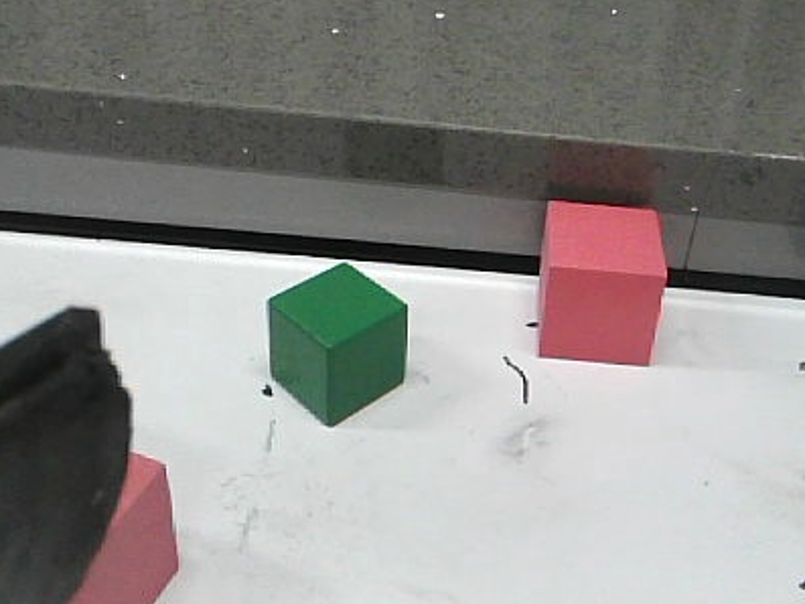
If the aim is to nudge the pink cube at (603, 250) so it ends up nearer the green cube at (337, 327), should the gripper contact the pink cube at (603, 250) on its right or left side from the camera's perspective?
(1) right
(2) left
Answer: (1)
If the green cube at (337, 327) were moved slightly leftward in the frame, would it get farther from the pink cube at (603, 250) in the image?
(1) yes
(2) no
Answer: (1)
